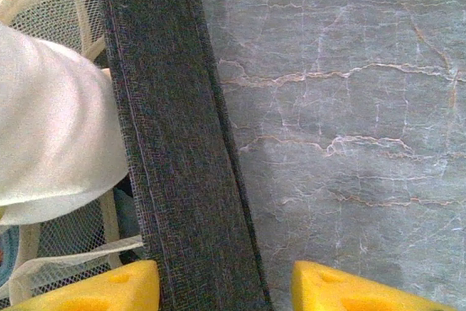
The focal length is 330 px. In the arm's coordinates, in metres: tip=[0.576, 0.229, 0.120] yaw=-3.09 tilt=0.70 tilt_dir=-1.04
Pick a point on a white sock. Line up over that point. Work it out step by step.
White sock: at (27, 131)
Going straight down, the gripper lands at: (288, 241)
Error right in the image ≈ -0.046 m
Error up in the image ≈ 0.040 m
Image right, in the arm's axes = (cos(yaw), sin(yaw)) = (cos(-3.09), sin(-3.09)) = (-0.999, -0.052)
Image up, in the arm's axes = (-sin(yaw), cos(yaw)) = (0.052, -0.999)
Move = error right × image right + error up × image up = -0.046 × (-0.999, -0.052) + 0.040 × (0.052, -0.999) = (0.048, -0.038) m
Target = tip + move = (0.576, 0.229) + (0.048, -0.038) = (0.624, 0.191) m
Length of the move = √(0.048² + (-0.038)²) = 0.061 m
Lined up already (within 0.02 m)? 0.061 ≥ 0.02, so no
